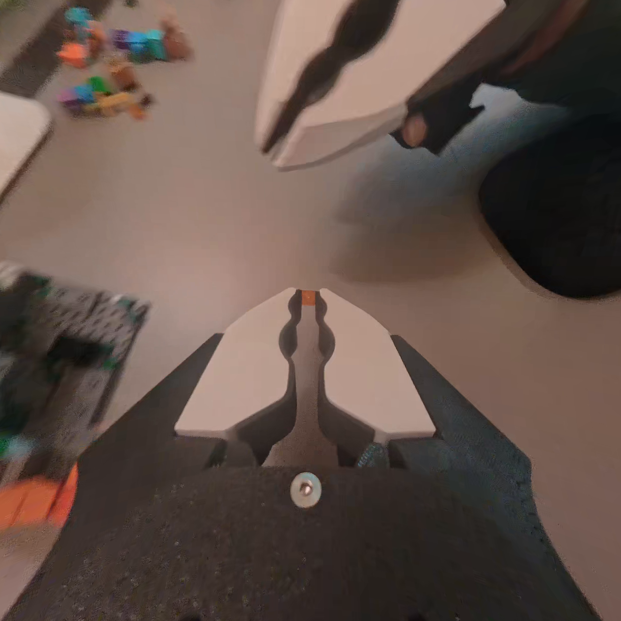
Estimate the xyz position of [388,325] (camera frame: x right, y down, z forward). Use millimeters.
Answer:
(54, 10, 181)

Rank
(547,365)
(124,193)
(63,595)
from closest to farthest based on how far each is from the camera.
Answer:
(63,595) < (547,365) < (124,193)

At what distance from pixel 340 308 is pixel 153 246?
0.16 m

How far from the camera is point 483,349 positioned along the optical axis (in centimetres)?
17.7

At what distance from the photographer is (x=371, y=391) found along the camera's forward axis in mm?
74

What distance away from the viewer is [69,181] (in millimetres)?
210

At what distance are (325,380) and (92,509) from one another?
56 mm

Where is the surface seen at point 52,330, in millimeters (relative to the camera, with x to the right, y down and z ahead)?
(-172, 13, 174)

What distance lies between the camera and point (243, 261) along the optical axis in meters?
0.19

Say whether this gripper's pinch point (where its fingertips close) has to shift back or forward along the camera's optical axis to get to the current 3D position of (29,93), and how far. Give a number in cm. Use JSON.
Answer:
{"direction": "forward", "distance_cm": 9.0}

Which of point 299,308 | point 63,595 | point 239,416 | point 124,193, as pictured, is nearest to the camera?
point 63,595

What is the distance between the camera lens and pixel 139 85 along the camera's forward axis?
0.777ft

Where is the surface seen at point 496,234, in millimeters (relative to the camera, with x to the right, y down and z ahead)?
(142, -58, 199)

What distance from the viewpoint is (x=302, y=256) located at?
195 millimetres

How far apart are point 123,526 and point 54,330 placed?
0.19 meters

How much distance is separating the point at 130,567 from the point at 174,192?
0.754 ft

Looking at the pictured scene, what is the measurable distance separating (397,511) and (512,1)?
153 millimetres

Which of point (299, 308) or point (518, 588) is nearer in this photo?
point (518, 588)

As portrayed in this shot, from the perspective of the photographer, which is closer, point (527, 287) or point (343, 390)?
point (343, 390)

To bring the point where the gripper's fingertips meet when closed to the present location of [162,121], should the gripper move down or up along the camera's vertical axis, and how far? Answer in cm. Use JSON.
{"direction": "up", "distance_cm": 15.5}

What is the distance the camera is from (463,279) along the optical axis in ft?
0.62

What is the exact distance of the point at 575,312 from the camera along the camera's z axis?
18.4 centimetres

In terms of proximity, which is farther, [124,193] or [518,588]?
[124,193]

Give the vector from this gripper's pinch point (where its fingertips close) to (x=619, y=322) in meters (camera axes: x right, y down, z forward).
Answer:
(0.217, 0.017, 0.039)

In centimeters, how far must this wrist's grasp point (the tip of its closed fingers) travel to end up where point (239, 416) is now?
8.7

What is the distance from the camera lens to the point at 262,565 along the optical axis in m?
0.04

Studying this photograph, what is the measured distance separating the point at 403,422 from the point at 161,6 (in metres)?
0.43
